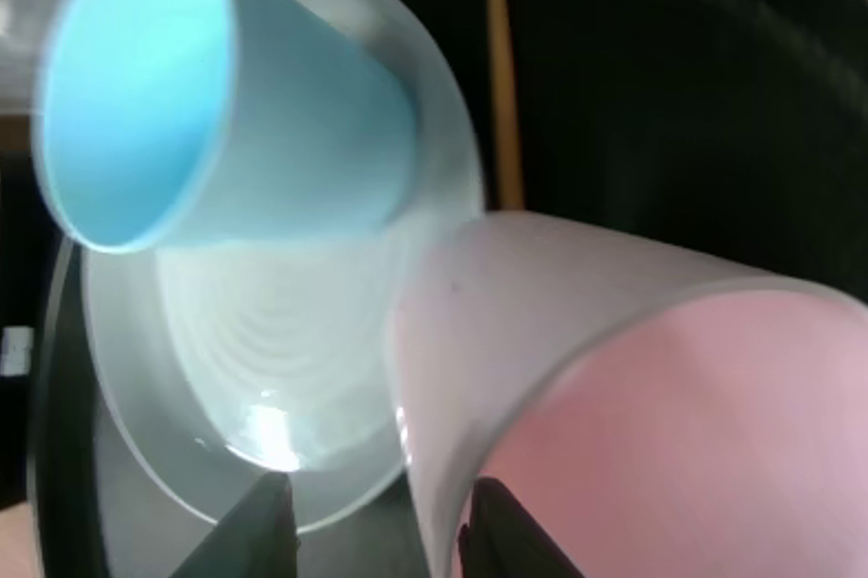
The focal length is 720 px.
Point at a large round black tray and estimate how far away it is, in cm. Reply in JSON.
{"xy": [787, 118], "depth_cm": 16.3}
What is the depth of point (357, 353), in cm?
23.3
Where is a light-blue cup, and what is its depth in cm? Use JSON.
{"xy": [226, 122], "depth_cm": 14.5}
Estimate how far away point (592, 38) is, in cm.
19.3
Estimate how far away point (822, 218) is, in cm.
15.7
